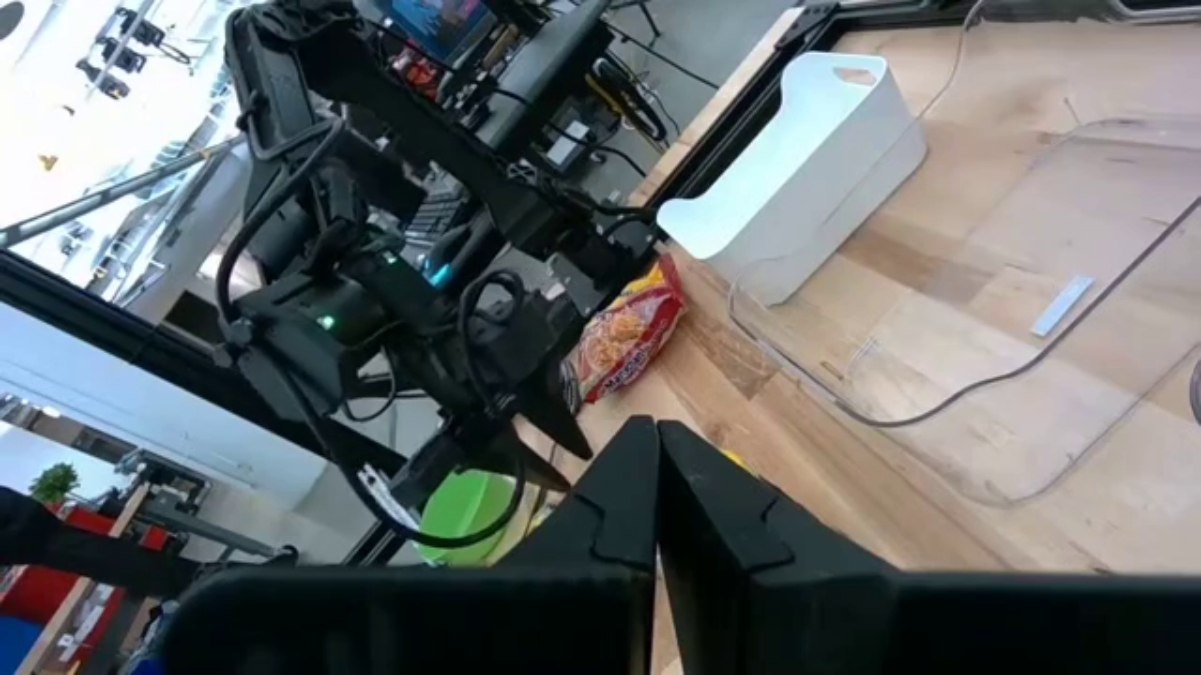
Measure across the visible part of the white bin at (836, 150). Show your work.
True span ≈ 18.0 cm
Opposite edges: (716, 269), (890, 73)
Span in pixels = √((890 − 716)² + (269 − 73)²) = 262 px
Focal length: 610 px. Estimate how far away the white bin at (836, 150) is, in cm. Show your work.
Distance = focal length × true span / span in pixels = 610 × 18.0 / 262 = 41.9 cm
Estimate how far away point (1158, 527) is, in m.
0.250
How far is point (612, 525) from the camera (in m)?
0.066
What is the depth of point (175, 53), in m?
3.761
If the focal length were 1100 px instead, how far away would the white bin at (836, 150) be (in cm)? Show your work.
Distance = focal length × true span / span in pixels = 1100 × 18.0 / 262 = 75.6 cm
